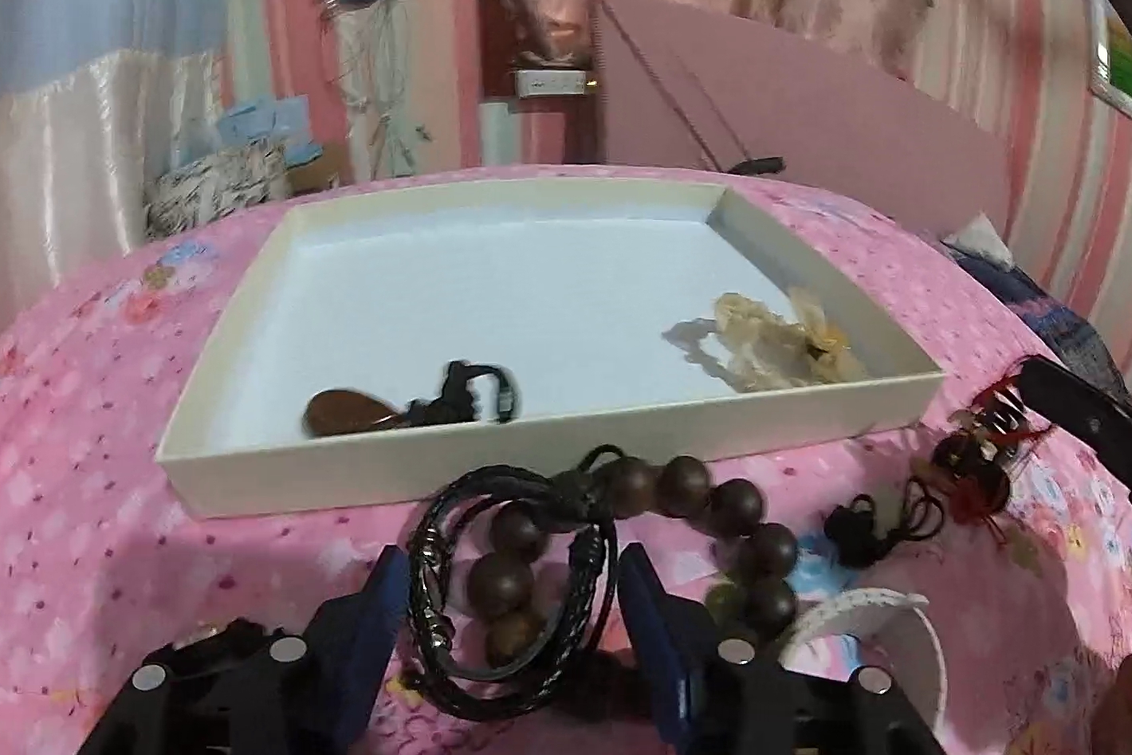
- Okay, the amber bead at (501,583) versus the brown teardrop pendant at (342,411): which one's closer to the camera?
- the amber bead
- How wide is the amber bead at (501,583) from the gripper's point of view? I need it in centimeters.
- about 1.9 cm
